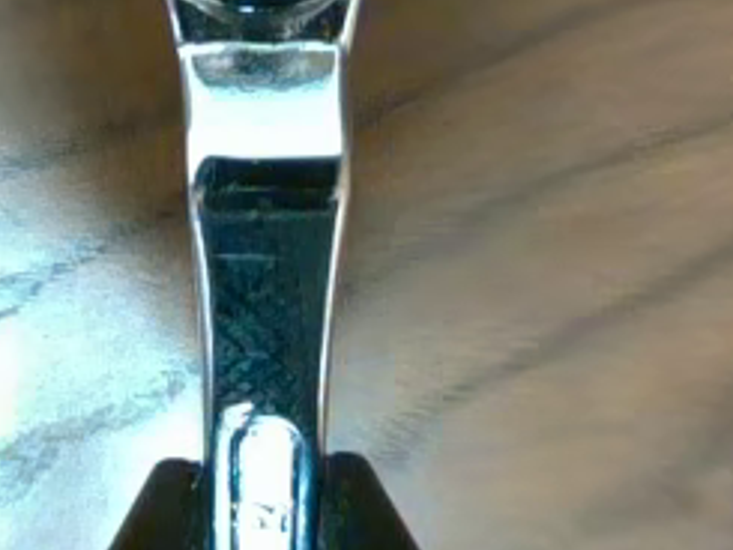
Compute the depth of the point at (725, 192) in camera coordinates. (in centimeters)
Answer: 11.3
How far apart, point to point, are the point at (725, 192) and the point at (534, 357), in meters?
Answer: 0.028
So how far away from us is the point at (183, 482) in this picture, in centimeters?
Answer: 8.5
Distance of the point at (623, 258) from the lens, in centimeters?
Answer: 11.5
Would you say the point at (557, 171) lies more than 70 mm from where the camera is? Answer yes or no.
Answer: yes
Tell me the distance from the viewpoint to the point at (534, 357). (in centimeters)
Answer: 11.9
